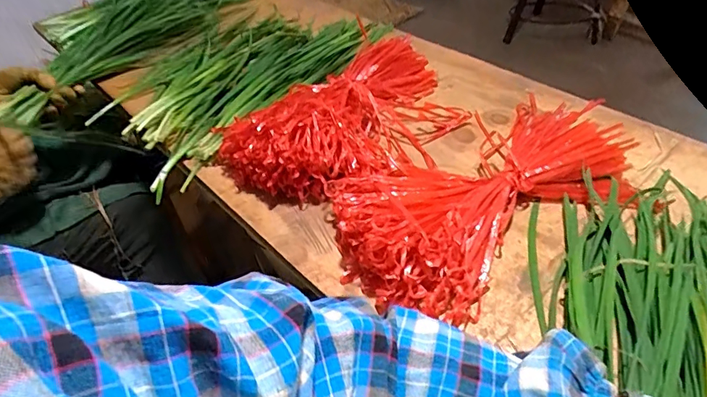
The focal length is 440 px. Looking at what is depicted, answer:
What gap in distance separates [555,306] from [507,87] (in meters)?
0.379

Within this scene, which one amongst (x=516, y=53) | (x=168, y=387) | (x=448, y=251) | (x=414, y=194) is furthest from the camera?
(x=516, y=53)

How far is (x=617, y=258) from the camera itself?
1.297 feet

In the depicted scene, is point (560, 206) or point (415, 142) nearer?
point (560, 206)

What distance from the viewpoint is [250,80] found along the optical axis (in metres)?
0.695

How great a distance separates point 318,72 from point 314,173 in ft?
0.914

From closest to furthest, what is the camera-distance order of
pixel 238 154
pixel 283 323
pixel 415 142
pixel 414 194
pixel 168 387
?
pixel 168 387, pixel 283 323, pixel 414 194, pixel 238 154, pixel 415 142

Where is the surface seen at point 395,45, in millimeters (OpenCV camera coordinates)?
(62, -228, 656)

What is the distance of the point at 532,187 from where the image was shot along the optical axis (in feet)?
1.565

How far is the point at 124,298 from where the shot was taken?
171 mm

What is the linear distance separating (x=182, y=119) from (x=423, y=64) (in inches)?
14.47

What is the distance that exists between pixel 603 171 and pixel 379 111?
0.275 metres

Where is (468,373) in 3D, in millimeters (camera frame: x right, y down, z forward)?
(69, 105, 266)

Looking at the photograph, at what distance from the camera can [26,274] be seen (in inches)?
6.24

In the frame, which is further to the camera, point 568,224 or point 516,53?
point 516,53

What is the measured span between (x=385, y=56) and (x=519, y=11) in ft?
5.472

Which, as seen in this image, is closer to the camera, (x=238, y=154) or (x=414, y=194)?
(x=414, y=194)

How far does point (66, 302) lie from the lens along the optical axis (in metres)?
0.164

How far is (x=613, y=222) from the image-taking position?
420mm

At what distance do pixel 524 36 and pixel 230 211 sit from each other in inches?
75.27

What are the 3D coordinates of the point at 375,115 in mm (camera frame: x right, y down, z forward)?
(29, -110, 585)

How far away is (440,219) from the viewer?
42.0 centimetres

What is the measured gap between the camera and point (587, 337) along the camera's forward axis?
34.8cm
